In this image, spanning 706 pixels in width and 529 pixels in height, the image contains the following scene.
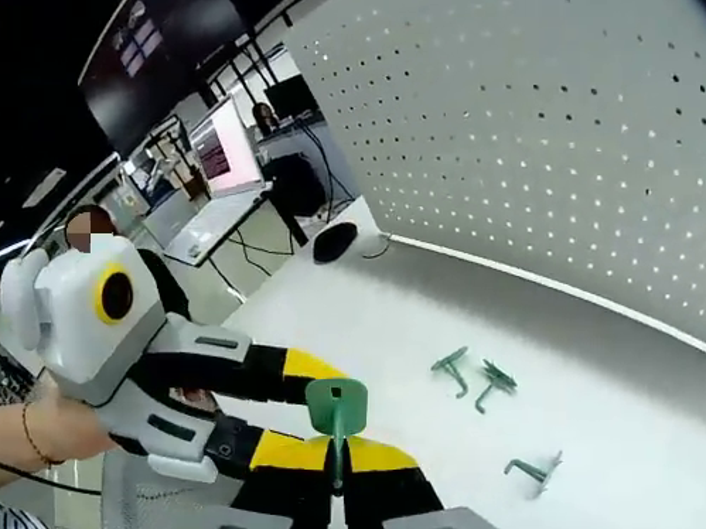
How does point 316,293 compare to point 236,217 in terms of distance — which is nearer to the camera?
point 316,293

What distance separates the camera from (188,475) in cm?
9.2

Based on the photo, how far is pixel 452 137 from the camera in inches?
11.39

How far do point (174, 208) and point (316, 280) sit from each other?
13.080ft

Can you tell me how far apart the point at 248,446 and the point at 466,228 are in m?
0.344

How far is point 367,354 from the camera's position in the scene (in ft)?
1.142

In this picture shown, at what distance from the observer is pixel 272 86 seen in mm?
2321

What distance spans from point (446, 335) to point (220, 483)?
0.309 m

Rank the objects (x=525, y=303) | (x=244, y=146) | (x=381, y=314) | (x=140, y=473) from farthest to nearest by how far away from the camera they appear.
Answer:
(x=244, y=146), (x=381, y=314), (x=525, y=303), (x=140, y=473)

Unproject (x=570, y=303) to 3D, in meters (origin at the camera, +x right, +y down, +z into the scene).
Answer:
(0.255, 0.037, 0.279)

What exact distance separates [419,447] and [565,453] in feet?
0.465

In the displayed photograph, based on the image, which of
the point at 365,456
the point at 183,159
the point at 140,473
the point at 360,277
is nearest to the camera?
the point at 365,456

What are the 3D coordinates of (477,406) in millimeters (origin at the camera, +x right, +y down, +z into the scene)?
(121, 131, 244)

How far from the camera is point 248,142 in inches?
23.73

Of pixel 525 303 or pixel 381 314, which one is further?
pixel 381 314

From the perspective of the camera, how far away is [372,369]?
328 millimetres

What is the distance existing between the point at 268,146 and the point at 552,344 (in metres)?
2.933

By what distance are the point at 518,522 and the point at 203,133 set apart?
0.973 meters

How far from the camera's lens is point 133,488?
15.6 centimetres

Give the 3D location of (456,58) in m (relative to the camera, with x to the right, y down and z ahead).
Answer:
(0.095, -0.189, 0.213)

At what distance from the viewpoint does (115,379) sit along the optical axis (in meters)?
0.104

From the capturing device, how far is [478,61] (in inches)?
7.90

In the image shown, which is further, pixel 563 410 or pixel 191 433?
pixel 563 410
